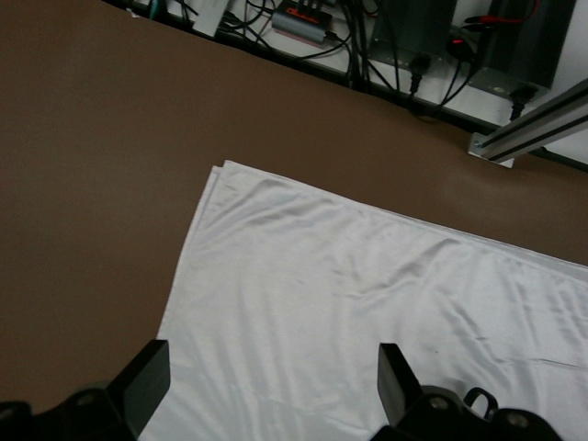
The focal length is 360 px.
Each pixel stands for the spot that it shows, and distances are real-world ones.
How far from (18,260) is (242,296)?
1.182 feet

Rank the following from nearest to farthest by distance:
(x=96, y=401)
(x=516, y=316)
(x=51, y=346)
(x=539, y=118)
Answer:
(x=96, y=401) → (x=539, y=118) → (x=51, y=346) → (x=516, y=316)

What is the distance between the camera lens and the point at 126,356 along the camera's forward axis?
0.558 m

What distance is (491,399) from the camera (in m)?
0.556

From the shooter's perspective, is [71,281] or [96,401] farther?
[71,281]

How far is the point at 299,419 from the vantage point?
561mm

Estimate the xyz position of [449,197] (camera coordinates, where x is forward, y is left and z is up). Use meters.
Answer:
(0.605, -0.261, 0.047)

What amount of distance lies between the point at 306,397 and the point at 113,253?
0.386m

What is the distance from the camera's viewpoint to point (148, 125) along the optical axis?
1.948 feet

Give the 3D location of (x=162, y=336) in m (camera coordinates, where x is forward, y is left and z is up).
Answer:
(0.563, 0.214, -0.178)

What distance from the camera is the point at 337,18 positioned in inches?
24.69

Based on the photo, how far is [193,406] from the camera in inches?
21.86

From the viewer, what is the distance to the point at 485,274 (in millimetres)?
594

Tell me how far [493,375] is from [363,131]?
45.9 cm

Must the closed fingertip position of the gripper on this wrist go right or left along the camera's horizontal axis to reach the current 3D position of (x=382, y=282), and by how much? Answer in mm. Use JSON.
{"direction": "right", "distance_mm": 151}

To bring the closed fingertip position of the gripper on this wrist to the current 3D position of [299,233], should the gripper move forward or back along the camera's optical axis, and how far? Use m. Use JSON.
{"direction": "forward", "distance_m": 0.422}

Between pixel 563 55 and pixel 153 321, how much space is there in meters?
0.840

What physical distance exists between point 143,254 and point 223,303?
0.497 ft

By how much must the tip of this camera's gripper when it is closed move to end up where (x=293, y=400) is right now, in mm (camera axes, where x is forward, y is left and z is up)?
(398, -5, -217)

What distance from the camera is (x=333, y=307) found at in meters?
0.578

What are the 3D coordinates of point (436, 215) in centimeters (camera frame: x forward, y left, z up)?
(60.1, -23.7, 1.5)

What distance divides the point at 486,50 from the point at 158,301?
0.661m

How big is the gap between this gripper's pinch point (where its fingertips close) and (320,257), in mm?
423

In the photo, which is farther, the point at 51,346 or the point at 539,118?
the point at 51,346

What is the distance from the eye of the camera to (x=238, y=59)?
61.2cm

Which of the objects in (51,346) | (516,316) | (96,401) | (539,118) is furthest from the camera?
(516,316)

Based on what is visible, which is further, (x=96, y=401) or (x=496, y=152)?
(x=496, y=152)
